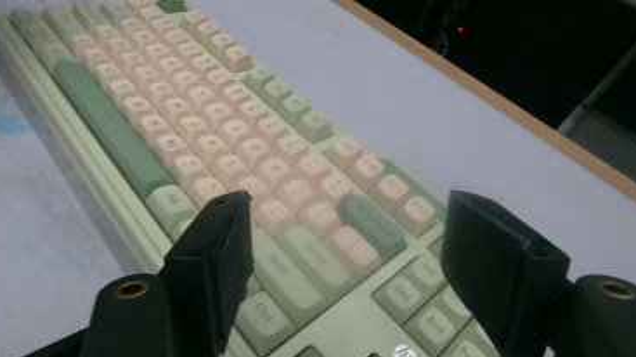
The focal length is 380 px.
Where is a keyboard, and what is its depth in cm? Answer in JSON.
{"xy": [184, 125], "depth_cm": 21.2}
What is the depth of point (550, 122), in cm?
151.3
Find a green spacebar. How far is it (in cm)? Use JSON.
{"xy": [146, 175], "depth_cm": 18.2}
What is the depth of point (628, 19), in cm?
91.2
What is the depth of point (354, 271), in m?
0.177
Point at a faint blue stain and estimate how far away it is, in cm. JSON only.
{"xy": [6, 116], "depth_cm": 22.1}
